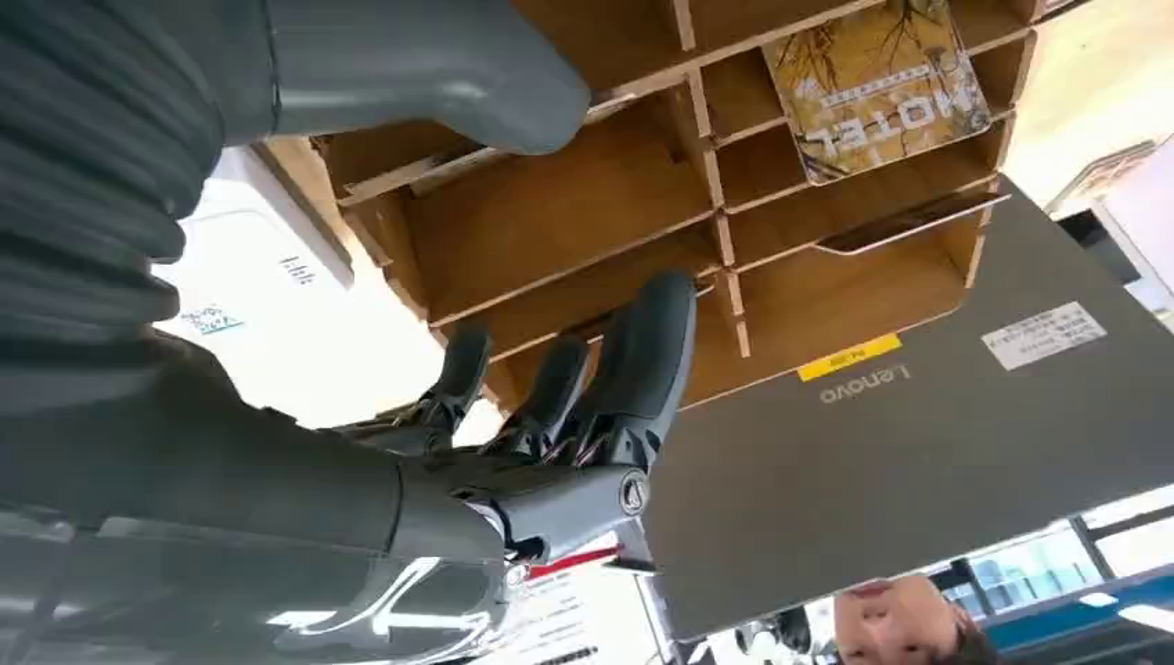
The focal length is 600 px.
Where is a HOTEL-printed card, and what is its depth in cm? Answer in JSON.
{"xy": [878, 83], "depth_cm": 17.6}
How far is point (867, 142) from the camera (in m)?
0.176
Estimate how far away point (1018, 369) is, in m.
0.393
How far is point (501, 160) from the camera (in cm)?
22.4
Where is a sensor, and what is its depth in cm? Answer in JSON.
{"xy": [298, 286], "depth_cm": 28.3}
